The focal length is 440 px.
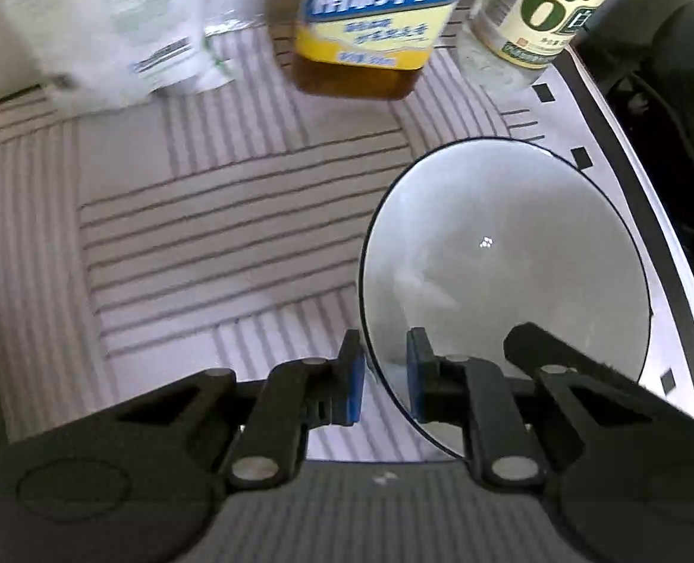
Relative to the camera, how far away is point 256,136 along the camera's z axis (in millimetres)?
228

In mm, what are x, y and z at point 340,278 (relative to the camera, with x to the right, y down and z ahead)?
(-3, -2, 219)

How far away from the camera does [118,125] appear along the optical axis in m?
0.214

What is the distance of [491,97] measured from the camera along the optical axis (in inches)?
10.47

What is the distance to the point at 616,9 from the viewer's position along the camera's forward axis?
0.326m

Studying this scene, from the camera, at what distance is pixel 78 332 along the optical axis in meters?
0.188

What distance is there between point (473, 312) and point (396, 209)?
5.5 centimetres

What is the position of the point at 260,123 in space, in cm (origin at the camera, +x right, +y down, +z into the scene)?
(-4.9, -8.6, 22.9)

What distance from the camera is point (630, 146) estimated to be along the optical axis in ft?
0.938

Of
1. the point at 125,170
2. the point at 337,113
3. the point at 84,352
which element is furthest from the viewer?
the point at 337,113

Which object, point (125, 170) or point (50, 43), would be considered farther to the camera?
point (125, 170)

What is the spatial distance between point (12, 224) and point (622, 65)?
20.19 inches

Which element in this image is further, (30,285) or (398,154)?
(398,154)

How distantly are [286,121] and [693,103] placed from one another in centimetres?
30.8

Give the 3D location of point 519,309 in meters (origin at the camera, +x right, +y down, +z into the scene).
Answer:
(0.072, 0.013, 0.176)

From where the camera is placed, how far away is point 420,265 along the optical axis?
171 millimetres

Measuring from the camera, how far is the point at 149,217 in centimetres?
20.8

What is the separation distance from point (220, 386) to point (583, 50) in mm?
489

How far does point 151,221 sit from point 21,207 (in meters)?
0.083

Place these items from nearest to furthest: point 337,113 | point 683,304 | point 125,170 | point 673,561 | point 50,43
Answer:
point 673,561 < point 50,43 < point 125,170 < point 337,113 < point 683,304

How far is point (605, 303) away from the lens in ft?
0.510

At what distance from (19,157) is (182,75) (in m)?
0.113

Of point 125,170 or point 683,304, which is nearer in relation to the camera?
point 125,170
